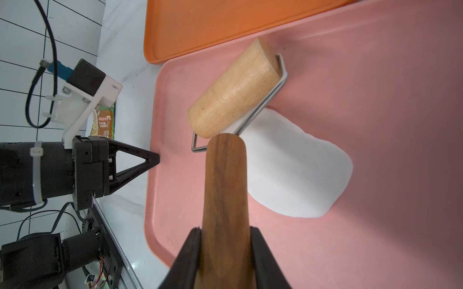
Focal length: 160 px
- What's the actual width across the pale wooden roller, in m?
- 0.04 m
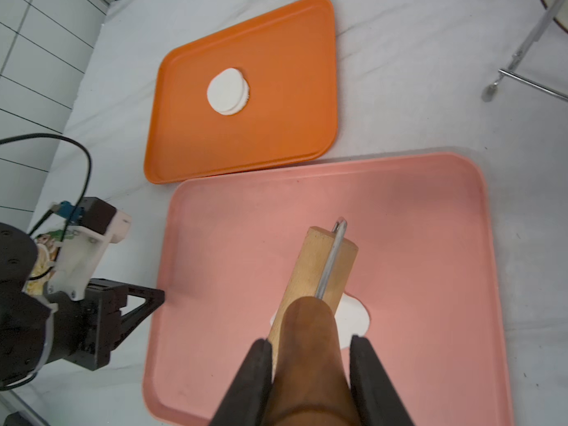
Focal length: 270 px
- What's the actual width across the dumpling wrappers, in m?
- 0.06 m
